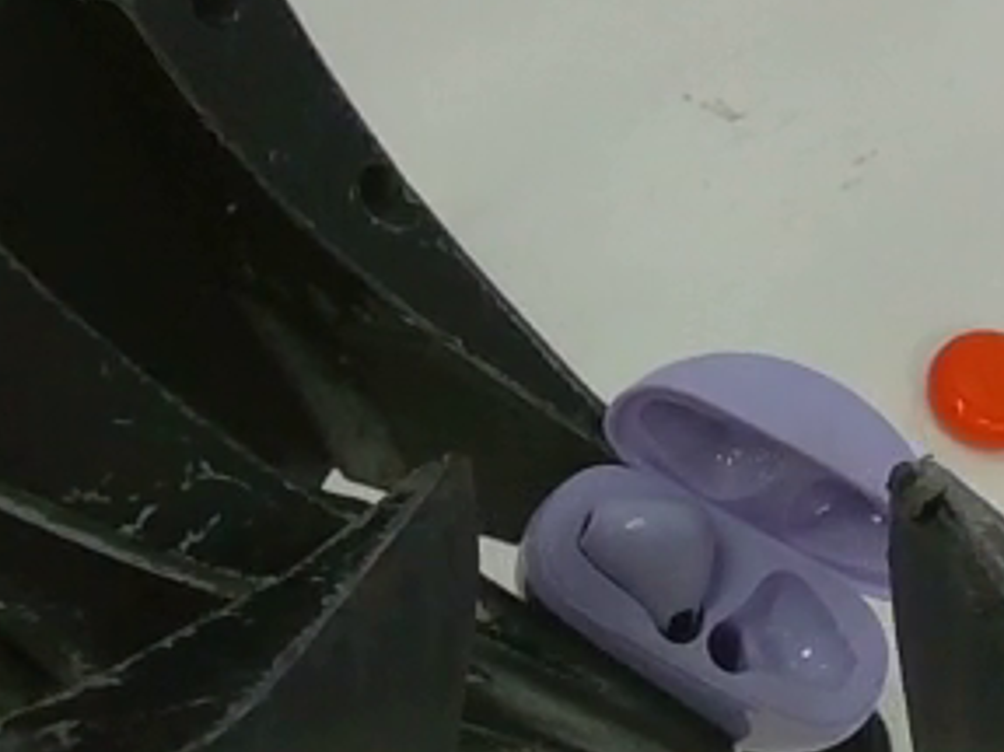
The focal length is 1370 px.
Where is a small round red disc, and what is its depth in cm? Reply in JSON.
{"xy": [995, 386], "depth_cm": 51.6}
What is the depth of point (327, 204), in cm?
16.3
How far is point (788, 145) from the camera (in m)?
0.595
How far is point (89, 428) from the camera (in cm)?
13.8
